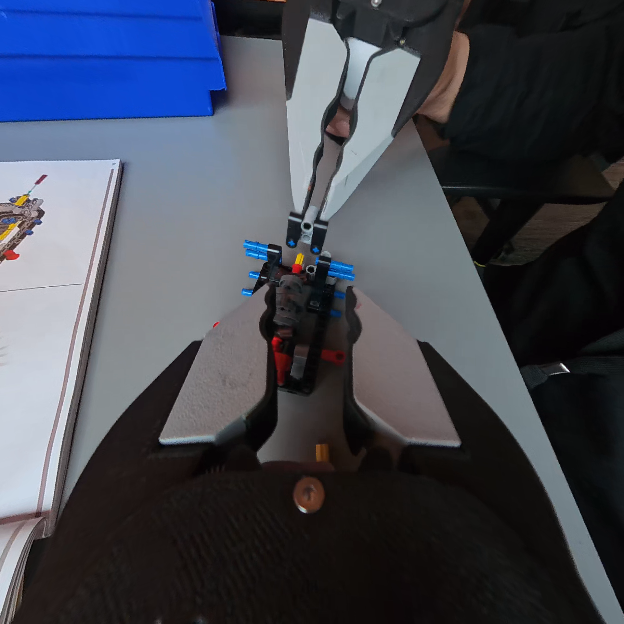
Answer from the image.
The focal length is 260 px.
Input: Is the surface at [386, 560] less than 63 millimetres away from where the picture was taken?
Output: Yes
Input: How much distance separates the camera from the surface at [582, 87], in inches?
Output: Around 9.5 inches
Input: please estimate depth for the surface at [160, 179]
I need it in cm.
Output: Around 23.6 centimetres
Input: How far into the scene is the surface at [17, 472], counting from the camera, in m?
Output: Around 0.131 metres
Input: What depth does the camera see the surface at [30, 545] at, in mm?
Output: Around 114 millimetres
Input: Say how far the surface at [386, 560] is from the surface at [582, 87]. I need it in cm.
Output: Around 39.5 centimetres
